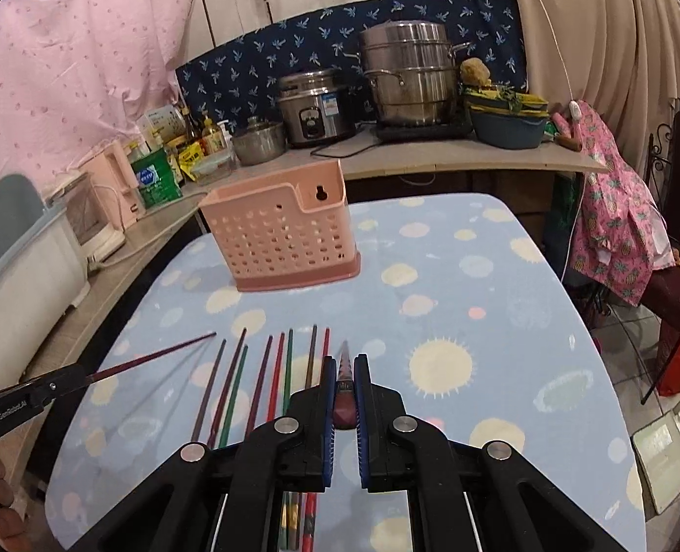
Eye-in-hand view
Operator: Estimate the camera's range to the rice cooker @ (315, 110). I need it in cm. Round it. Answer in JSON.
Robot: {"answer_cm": 84}
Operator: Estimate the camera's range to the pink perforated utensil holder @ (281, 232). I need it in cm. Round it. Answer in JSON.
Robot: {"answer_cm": 36}
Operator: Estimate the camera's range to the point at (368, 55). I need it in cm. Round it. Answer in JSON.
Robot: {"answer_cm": 69}
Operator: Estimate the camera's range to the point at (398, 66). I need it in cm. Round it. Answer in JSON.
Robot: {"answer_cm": 66}
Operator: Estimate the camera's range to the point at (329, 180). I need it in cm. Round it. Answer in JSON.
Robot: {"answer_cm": 38}
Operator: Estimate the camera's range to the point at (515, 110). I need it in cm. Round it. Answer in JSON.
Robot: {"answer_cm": 56}
